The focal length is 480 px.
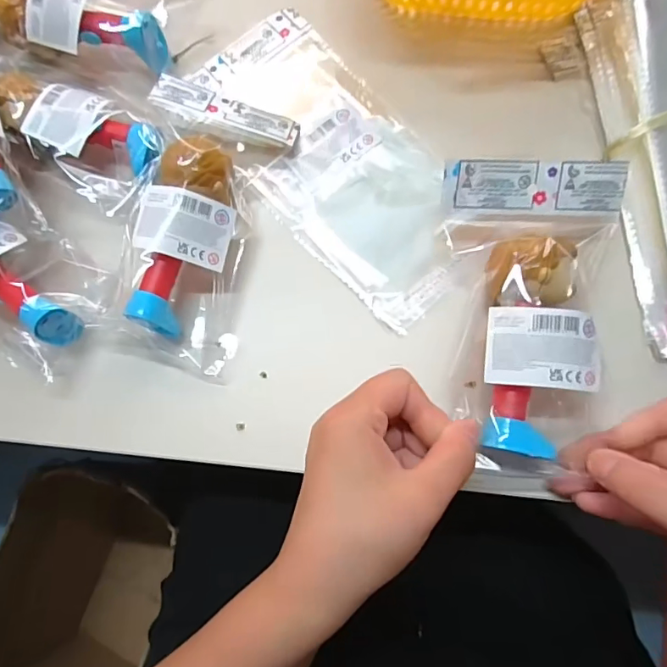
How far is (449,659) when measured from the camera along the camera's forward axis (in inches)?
15.23

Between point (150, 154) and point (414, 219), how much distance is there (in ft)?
0.589

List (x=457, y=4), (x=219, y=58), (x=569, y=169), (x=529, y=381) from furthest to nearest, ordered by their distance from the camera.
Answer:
1. (x=219, y=58)
2. (x=457, y=4)
3. (x=569, y=169)
4. (x=529, y=381)

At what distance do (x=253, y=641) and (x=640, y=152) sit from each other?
13.67 inches

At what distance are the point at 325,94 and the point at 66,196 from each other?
0.619 ft

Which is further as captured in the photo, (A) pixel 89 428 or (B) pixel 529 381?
(A) pixel 89 428

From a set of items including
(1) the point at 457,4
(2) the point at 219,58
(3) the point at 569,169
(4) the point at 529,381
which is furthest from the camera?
(2) the point at 219,58

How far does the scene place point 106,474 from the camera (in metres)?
0.619

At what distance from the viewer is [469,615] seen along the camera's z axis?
39.9 centimetres

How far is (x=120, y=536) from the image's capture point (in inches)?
39.65

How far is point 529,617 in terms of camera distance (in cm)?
38.6

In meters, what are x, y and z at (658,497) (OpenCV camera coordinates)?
(0.145, 0.075, 0.225)

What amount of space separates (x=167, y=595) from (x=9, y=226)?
369mm

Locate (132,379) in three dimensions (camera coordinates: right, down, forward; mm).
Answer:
(-133, 30, 306)

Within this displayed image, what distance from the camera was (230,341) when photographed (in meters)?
0.299

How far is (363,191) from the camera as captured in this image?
325 millimetres

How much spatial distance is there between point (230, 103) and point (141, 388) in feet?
0.659

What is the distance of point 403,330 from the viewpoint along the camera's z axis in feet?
0.991

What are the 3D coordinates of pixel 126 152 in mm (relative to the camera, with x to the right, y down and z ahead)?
(-141, -121, 323)

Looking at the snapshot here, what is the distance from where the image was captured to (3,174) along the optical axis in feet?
0.960

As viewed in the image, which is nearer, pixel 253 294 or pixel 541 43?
pixel 253 294

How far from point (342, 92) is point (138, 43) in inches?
5.68

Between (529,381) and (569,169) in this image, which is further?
(569,169)
